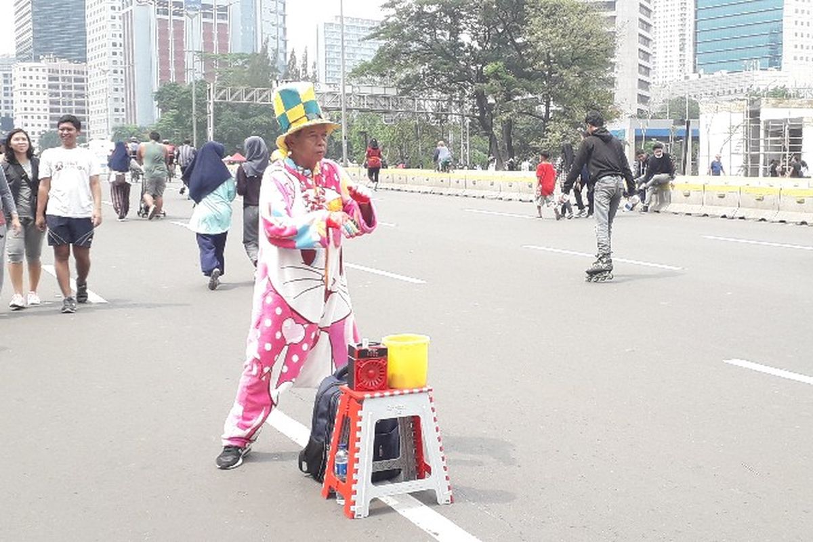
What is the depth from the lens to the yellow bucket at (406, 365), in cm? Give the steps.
Opposite edges: (406, 333), (406, 390)
Real size across the line of sight ≈ 23.7 cm
Size in pixels = 390 − 333 = 57 px
Focal length ≈ 1010 px
Distance = focal length × real size ÷ size in pixels = 1010 × 23.7 ÷ 57 = 419.9 cm
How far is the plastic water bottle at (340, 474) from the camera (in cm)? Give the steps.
Opposite edges: (341, 443), (340, 505)
Real size across the line of sight ≈ 25.9 cm
Size in pixels = √((341 − 340)² + (505 − 443)²) = 62 px
Distance = focal length × real size ÷ size in pixels = 1010 × 25.9 ÷ 62 = 421.9 cm
